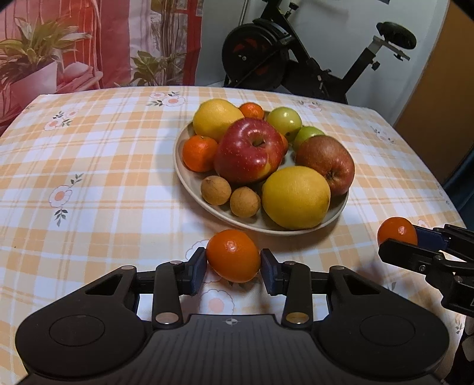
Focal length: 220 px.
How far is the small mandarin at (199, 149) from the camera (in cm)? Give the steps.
Physical size ~ 3.6 cm
Opposite edges: (195, 172), (202, 136)
Size in the image = sqrt((202 - 195)**2 + (172 - 136)**2) = 37 px
Depth = focal length * physical size / size in the image = 220 * 3.6 / 37 = 21.4 cm
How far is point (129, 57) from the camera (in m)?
0.552
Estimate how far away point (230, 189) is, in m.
0.198
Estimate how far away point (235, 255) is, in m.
0.141
